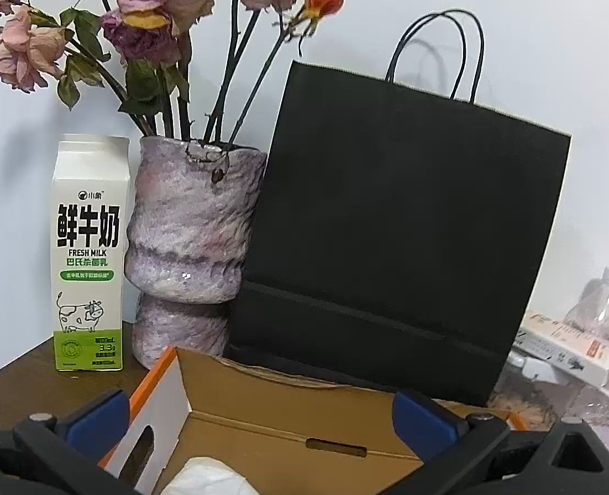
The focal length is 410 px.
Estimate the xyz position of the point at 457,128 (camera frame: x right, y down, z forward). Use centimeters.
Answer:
(12.8, -10.0, 31.6)

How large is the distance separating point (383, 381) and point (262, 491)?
14.7 centimetres

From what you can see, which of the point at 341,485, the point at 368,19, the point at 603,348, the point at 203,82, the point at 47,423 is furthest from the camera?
the point at 203,82

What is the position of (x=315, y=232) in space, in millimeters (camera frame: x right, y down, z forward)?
(10, -13, 350)

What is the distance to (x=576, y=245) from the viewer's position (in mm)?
415

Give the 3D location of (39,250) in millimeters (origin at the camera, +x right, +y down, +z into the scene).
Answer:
(-397, -4, 531)

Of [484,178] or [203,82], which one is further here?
[203,82]

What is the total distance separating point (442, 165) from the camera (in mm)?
323

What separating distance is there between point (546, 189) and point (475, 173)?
63mm

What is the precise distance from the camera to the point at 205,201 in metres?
0.35

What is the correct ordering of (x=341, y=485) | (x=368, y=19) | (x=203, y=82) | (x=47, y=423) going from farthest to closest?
(x=203, y=82) → (x=368, y=19) → (x=341, y=485) → (x=47, y=423)

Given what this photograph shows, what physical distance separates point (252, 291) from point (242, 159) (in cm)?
11.7

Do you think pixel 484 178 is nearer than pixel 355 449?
Yes

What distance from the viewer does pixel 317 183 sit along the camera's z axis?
0.34 meters

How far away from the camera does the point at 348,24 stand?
41.1 centimetres

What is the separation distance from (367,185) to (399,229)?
0.04 m

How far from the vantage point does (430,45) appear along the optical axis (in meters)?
0.40

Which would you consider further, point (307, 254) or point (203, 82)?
point (203, 82)

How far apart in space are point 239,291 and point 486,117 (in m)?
0.26

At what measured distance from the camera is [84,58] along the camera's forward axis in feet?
0.97

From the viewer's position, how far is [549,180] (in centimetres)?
29.6

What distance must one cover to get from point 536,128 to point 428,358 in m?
0.22

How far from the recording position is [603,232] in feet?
1.32
